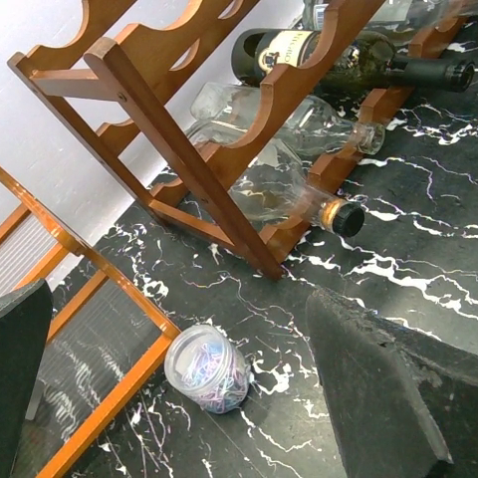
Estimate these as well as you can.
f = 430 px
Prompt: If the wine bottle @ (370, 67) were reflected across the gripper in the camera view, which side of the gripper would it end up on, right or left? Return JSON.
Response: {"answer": "left"}

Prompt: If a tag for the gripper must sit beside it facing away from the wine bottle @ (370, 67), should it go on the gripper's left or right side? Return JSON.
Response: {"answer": "left"}

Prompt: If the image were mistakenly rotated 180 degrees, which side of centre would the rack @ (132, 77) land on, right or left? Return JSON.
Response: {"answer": "right"}

